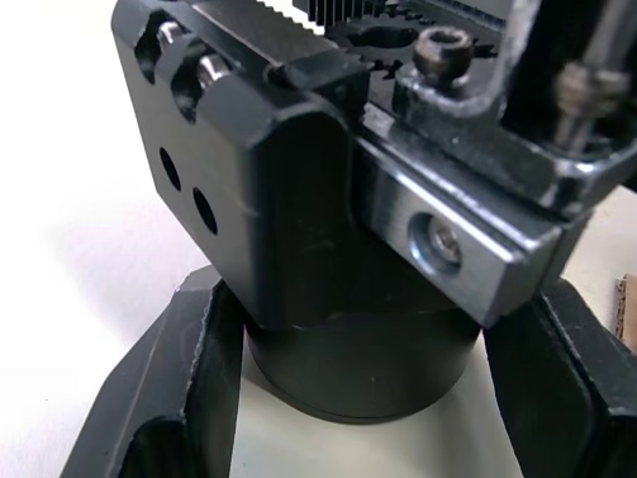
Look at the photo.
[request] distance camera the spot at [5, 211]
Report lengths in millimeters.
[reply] Its depth is about 123 millimeters.
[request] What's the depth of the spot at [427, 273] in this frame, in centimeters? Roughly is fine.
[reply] I'd say 5 centimeters.
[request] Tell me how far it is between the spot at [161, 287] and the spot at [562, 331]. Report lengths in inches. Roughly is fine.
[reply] About 3 inches.
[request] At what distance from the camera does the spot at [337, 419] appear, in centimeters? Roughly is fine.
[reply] It's 9 centimeters away.
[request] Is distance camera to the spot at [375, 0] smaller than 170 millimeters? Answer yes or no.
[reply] Yes.
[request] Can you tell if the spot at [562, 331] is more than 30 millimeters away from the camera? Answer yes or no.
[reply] Yes.
